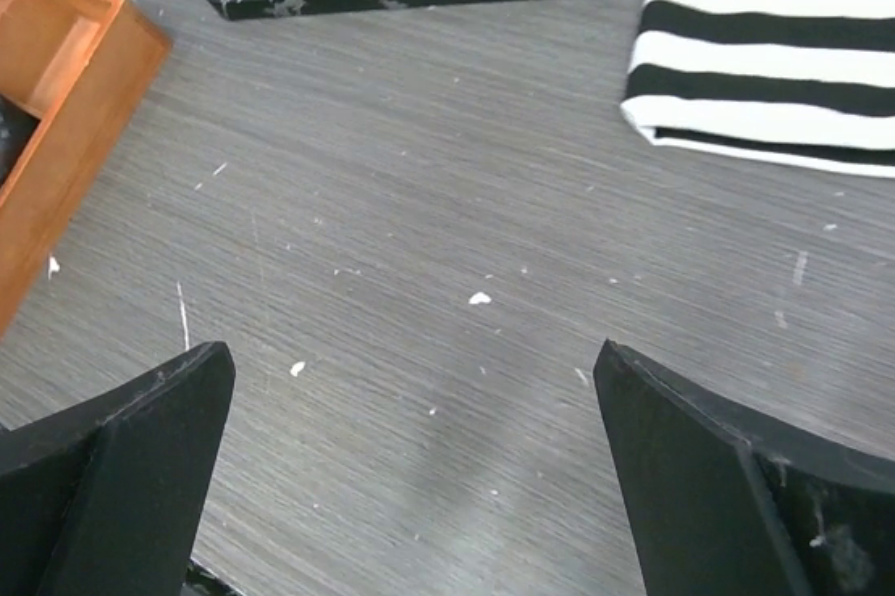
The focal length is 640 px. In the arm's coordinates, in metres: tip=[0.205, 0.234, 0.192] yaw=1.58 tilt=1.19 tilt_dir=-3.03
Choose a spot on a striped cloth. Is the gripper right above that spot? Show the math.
Striped cloth: at (790, 47)
Spot straight below the gripper: (507, 421)
Offset right in the picture ≈ 0.152 m
Offset up in the picture ≈ 0.178 m
Picture right, in the arm's axes = (cos(yaw), sin(yaw)) = (cos(1.58), sin(1.58)) = (-0.009, 1.000)
Picture up, in the arm's axes = (-sin(yaw), cos(yaw)) = (-1.000, -0.009)
Move = offset right · picture right + offset up · picture up = 0.152 · (-0.009, 1.000) + 0.178 · (-1.000, -0.009) = (-0.179, 0.150) m
New position = tip + move = (0.205, 0.234) + (-0.179, 0.150) = (0.026, 0.384) m
Length of the move = √((-0.179)² + 0.150²) = 0.234 m
Lined up (within 0.02 m)? 0.234 ≥ 0.02, so no
